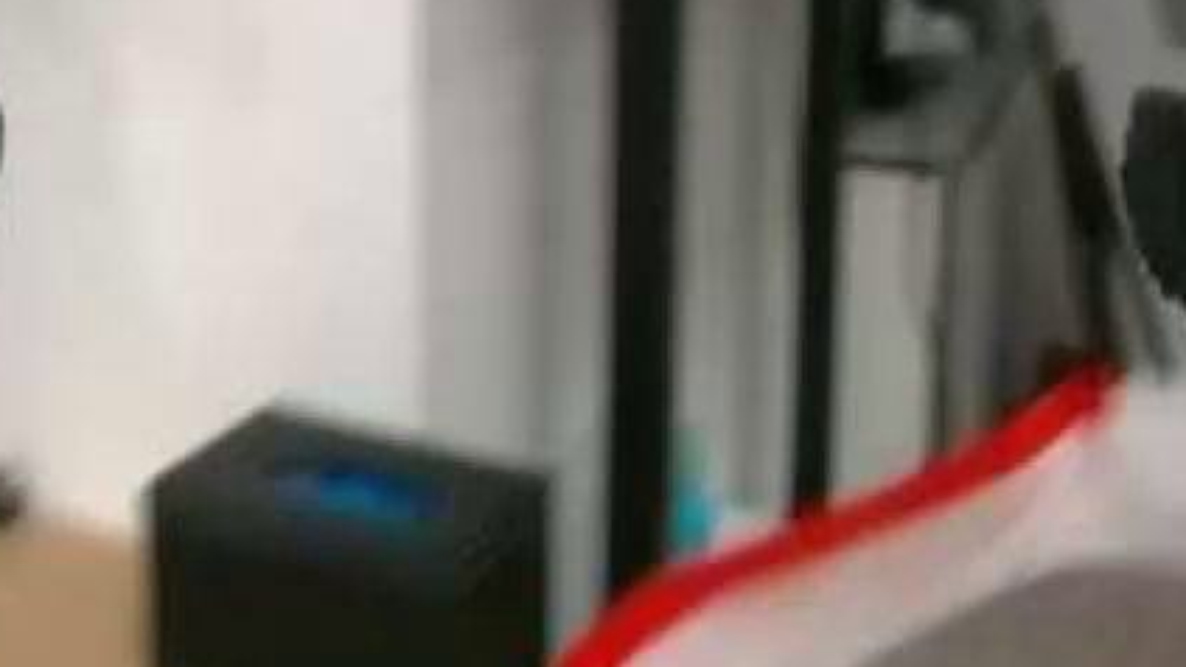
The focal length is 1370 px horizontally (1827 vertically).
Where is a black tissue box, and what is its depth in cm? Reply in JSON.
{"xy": [346, 575], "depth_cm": 69.5}
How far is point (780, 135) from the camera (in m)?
1.324
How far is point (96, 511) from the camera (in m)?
0.948
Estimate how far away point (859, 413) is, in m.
1.823
